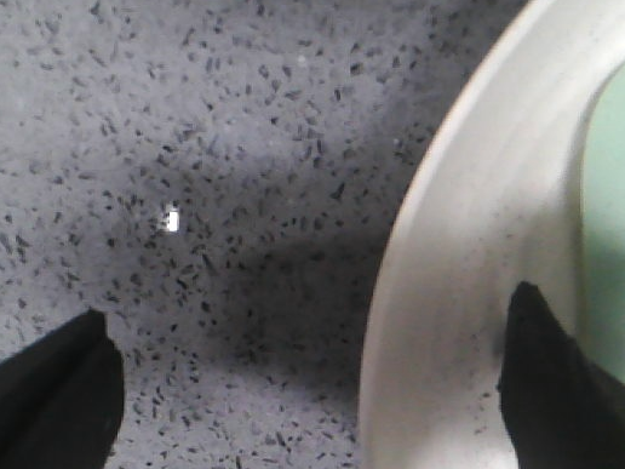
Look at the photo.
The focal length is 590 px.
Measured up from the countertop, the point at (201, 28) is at 0.0 cm.
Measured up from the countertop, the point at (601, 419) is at 5.5 cm.
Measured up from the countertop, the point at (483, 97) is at 2.5 cm.
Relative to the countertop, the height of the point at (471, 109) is 2.5 cm.
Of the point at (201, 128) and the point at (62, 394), the point at (62, 394) is higher.
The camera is 13.1 cm above the countertop.
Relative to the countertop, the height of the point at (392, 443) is 1.7 cm.
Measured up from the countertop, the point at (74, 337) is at 4.7 cm.
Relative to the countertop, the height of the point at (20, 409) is 6.3 cm.
